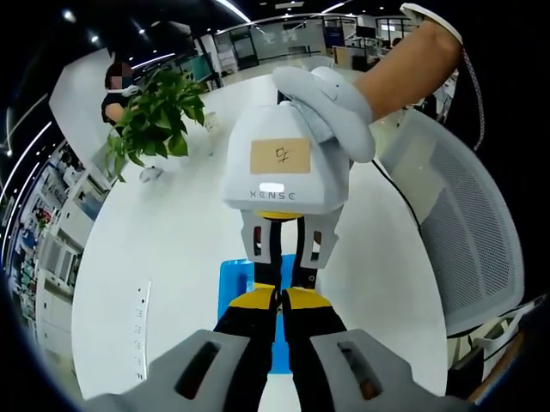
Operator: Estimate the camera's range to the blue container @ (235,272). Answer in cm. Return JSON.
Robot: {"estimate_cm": 28.0}
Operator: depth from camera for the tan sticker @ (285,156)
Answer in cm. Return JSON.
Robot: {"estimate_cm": 7.2}
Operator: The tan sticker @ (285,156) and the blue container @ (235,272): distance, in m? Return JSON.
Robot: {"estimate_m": 0.256}
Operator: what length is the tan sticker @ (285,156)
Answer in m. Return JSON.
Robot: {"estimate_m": 0.024}
